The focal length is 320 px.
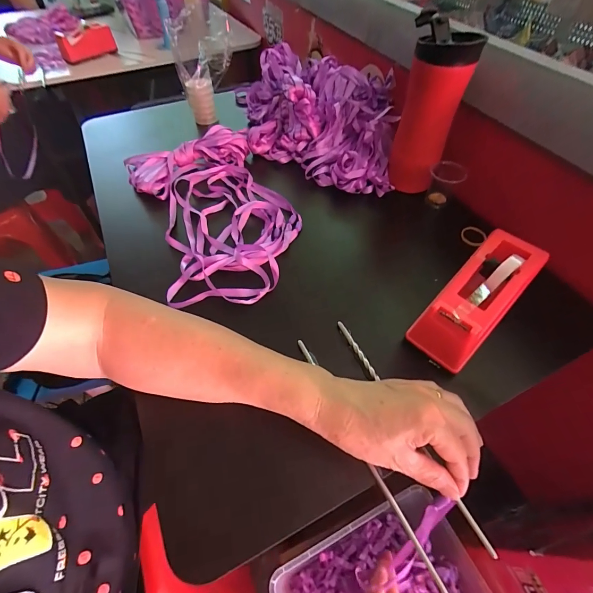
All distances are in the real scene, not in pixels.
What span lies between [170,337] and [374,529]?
1.795 ft

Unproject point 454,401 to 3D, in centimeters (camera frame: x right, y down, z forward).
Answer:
(13.4, 8.9, 27.4)

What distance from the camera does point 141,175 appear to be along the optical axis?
51.5cm

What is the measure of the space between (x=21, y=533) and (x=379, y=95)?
2.375ft

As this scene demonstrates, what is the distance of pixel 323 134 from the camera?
54.3 centimetres

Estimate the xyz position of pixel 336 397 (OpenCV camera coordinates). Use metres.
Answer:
(0.032, 0.079, 0.254)

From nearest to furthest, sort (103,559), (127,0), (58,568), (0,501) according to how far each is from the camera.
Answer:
(0,501), (58,568), (103,559), (127,0)

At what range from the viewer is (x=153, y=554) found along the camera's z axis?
45.9cm

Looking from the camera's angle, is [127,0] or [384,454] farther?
[127,0]

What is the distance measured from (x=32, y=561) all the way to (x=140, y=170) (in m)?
0.50

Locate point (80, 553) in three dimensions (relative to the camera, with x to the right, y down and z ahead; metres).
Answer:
(-0.193, 0.229, 0.288)

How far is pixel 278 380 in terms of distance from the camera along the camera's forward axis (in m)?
0.26

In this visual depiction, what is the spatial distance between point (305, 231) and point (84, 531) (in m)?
0.51

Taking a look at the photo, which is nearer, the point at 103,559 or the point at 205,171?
the point at 103,559

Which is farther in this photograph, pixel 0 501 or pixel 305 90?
pixel 305 90

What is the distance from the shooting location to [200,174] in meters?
0.54

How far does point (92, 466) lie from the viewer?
0.32 metres

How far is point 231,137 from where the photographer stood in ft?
1.79

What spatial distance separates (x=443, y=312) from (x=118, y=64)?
1294 millimetres

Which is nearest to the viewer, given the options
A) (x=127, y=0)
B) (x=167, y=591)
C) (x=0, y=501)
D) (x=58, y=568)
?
(x=0, y=501)

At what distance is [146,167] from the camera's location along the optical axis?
1.766ft

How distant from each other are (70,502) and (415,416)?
1.016ft

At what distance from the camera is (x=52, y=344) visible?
261 millimetres
